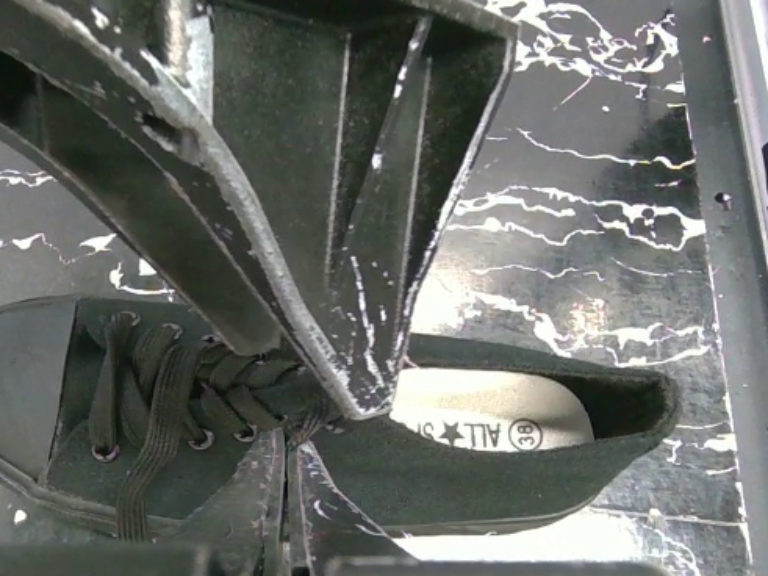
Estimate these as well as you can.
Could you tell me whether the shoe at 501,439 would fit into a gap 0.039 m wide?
No
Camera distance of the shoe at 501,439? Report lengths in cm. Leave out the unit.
23.1
